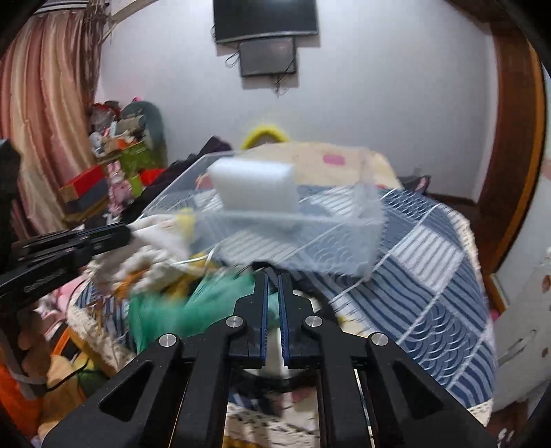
<question>Can you tell if the green drawstring pouch @ (207, 303) is more than 3 inches away from the camera?</question>
<answer>yes</answer>
<question>Can you tell if the box @ (344, 238) is more than 3 inches away from the camera?</question>
<answer>yes</answer>
<question>Can you tell if the surface at (395, 319) is more than 10 inches away from the camera?</question>
<answer>no</answer>
<question>Can you tell if the sponge @ (255, 188) is more than 6 inches away from the camera?</question>
<answer>yes</answer>
<question>Can you tell if the surface at (308, 61) is more than 70 inches away from the camera?</question>
<answer>no</answer>
<question>Can you tell if the surface at (90, 215) is more than 20 inches away from the camera?</question>
<answer>yes</answer>
<question>Which sits further from the lens, the surface at (144, 330) or the surface at (422, 123)?</question>
<answer>the surface at (422, 123)</answer>
<question>Q: distance between the sponge @ (255, 188) and the green drawstring pouch @ (207, 303), in inches? Round it. Spell it out.</question>
<answer>six inches</answer>
